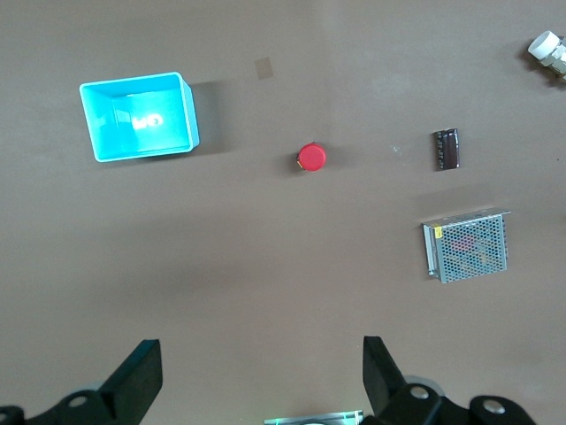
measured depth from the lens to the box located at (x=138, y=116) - 547 millimeters.
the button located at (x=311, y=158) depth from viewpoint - 489 millimeters.
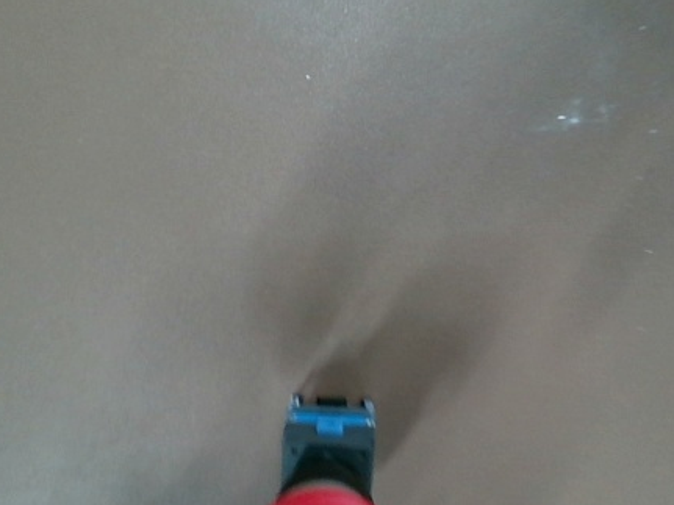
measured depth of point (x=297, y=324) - 214 millimeters.
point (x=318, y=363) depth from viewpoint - 215 millimeters.
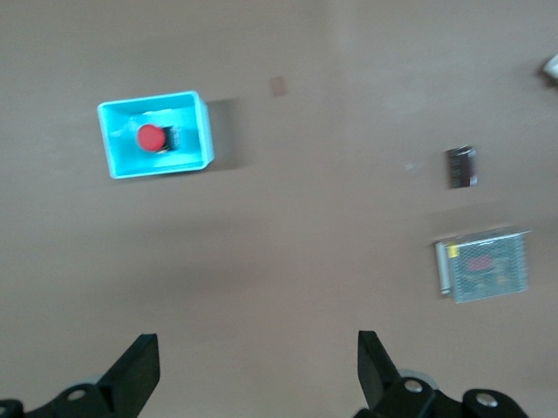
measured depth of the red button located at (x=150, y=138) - 476 millimeters.
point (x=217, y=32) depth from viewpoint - 520 millimeters.
